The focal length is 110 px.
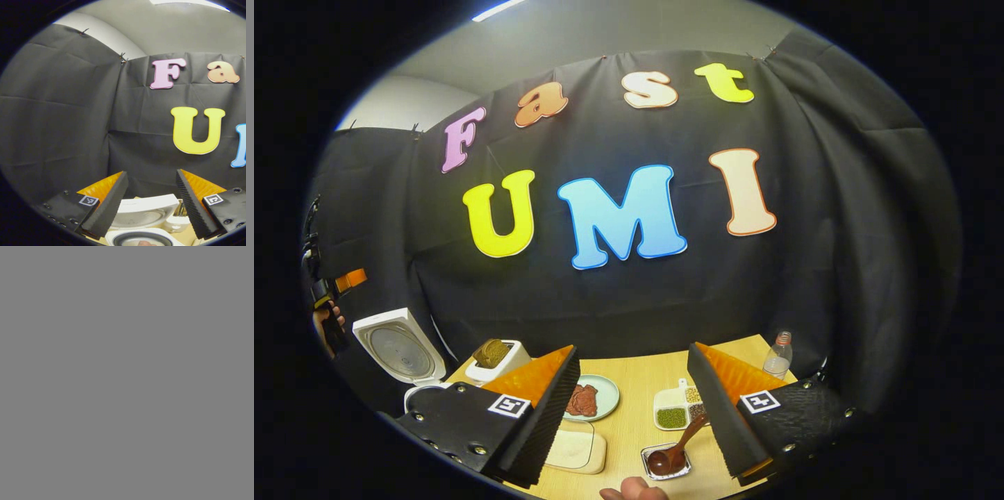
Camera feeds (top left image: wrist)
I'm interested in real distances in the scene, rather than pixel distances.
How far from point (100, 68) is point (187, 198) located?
1.025 meters

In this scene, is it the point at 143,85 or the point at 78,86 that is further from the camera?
the point at 143,85

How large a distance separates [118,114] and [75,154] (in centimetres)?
48.5

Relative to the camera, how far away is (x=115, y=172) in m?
0.834

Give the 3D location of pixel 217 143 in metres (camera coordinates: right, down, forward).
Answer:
(0.534, 0.137, 0.440)

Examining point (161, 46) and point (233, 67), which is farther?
point (161, 46)

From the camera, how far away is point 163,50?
202.4 centimetres

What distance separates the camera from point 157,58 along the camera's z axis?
0.831m

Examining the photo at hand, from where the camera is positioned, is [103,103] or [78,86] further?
[103,103]

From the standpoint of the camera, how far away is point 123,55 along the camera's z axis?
111.8 centimetres

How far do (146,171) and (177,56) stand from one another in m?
1.120

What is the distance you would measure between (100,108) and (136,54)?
210.6cm

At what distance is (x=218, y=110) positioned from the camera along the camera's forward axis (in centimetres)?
46.8

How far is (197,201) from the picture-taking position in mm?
52

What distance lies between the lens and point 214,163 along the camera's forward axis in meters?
0.430

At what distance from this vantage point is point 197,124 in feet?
1.806

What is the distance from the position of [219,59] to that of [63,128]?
4.303ft

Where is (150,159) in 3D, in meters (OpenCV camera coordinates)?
(0.175, 0.283, 0.686)

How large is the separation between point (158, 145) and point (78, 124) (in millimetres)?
568

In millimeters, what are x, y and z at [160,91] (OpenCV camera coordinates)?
(269, -271, 746)

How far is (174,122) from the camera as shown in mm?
630
